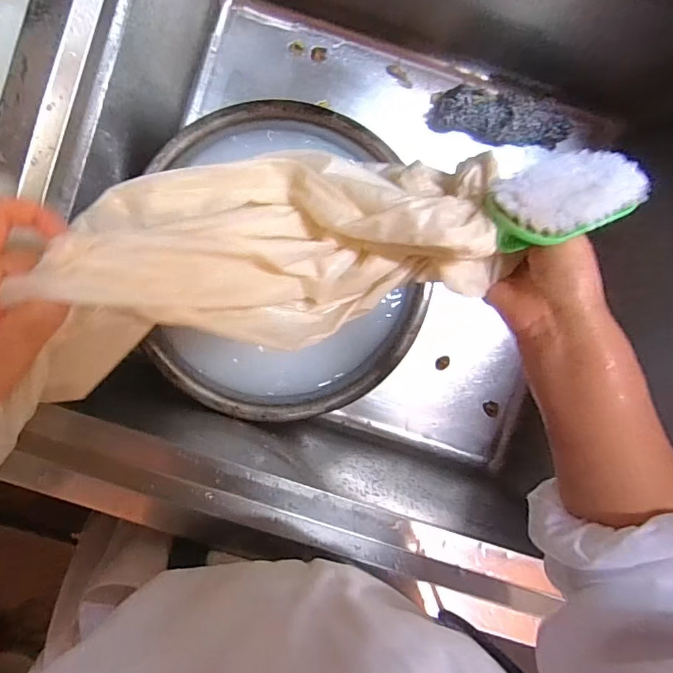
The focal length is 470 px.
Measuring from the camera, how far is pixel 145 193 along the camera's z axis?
300 mm

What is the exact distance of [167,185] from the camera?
30.3cm

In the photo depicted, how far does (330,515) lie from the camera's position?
41.1 cm

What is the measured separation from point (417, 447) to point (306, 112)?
1.466 feet

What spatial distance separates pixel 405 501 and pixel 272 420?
162mm

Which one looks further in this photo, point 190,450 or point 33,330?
point 190,450

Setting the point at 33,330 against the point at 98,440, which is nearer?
the point at 33,330

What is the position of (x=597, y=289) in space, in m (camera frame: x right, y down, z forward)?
(0.160, -0.031, 0.326)

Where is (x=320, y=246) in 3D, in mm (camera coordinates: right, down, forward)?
(-13, -64, 331)

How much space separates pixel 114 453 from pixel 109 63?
320mm

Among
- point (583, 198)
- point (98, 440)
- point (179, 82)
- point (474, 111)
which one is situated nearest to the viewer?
point (583, 198)

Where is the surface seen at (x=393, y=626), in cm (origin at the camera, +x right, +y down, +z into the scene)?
(2.4, 13.4, 23.3)

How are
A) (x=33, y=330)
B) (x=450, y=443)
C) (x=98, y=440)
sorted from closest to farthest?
(x=33, y=330) → (x=98, y=440) → (x=450, y=443)

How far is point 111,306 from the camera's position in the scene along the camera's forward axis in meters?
0.242

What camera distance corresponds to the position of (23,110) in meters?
0.330

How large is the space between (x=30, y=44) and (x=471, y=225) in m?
0.355

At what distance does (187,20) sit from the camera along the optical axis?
1.636ft

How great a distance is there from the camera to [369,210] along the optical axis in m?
0.315

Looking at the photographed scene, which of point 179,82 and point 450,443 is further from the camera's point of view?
point 450,443

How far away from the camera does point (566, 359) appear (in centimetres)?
32.6

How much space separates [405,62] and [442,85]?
0.056 m

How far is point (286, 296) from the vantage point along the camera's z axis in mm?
357

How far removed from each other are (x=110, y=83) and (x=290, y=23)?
1.109 ft
